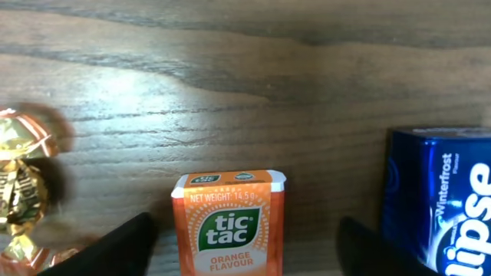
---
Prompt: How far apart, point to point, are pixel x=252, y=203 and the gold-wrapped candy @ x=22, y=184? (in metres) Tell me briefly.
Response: About 0.078m, straight-line.

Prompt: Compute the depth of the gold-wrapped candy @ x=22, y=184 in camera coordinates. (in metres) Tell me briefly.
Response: About 0.084m from the camera.

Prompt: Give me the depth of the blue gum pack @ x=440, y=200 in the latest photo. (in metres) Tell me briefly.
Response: That's 0.081m.

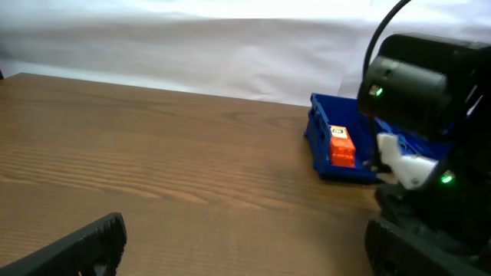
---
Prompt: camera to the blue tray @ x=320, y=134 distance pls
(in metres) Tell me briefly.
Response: Its depth is about 0.407m.

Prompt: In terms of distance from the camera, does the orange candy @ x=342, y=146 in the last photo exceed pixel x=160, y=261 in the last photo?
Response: yes

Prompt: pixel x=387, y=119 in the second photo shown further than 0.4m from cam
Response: no

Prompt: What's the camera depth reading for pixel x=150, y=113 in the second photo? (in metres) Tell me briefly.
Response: It's about 0.511m away.

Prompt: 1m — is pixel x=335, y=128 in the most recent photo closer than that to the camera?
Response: yes

